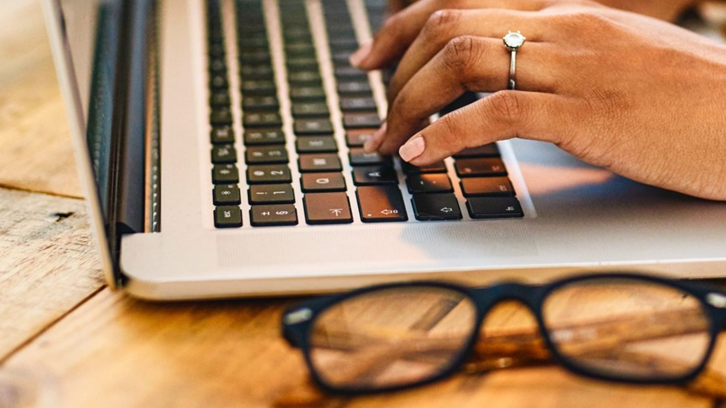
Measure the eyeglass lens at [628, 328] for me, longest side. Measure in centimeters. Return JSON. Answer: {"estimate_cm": 5.3}
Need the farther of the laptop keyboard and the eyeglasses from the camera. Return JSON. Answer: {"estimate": "laptop keyboard"}
